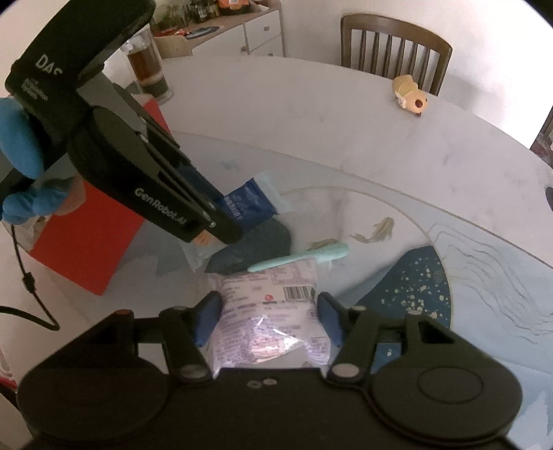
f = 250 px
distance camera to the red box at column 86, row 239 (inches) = 8.1
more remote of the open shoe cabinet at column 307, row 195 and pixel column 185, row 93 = no open shoe cabinet in view
